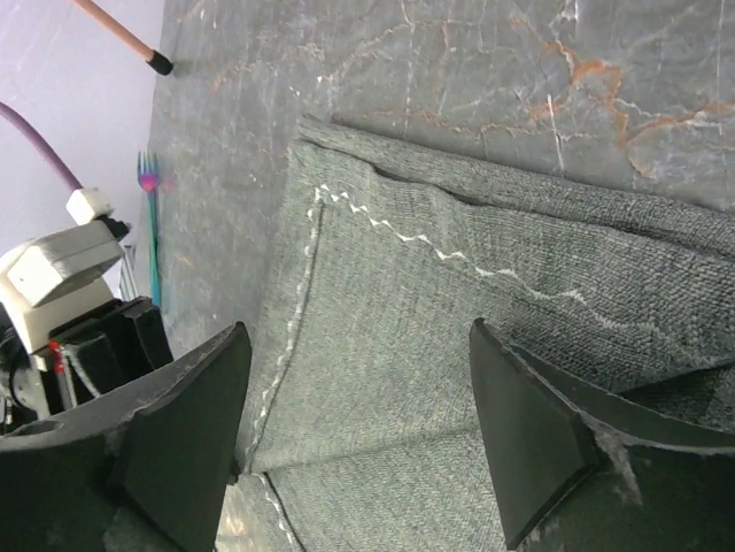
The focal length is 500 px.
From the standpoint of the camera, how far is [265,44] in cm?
33.8

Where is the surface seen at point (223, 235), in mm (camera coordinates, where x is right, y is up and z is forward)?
(-117, 33, 402)

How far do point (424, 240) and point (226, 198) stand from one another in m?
0.252

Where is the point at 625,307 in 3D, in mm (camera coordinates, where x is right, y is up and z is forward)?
(69, -8, 132)

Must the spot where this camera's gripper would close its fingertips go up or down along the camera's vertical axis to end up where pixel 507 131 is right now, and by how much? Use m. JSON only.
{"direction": "up", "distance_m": 0.066}

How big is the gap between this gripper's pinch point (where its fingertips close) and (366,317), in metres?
0.080

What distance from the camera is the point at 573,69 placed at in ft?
0.482

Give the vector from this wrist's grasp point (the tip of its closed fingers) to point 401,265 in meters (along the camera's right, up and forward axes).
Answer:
(0.016, 0.022, 0.054)

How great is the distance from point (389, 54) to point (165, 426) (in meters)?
0.191

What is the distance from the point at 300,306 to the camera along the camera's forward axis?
0.271 meters

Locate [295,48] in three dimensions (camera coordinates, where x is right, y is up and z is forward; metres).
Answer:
(-0.044, 0.137, 0.300)

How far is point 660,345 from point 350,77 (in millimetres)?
189

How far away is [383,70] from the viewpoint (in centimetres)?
22.7

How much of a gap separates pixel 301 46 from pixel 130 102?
51.1cm

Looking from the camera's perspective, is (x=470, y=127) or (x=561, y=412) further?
(x=470, y=127)

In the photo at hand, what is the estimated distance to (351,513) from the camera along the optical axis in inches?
9.17

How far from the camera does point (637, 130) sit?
131 mm

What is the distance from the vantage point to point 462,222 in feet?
0.568

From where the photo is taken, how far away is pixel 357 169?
0.708 feet

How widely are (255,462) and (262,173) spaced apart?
189 millimetres

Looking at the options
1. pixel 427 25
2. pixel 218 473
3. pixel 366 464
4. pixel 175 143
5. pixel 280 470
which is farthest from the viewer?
pixel 175 143

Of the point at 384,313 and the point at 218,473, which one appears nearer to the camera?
the point at 218,473

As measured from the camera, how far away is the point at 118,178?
738 mm

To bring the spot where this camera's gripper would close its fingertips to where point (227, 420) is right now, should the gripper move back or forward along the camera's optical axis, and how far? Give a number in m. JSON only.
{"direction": "back", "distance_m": 0.026}

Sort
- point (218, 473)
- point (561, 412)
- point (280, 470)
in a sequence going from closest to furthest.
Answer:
point (561, 412) < point (218, 473) < point (280, 470)

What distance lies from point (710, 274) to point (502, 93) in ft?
0.292
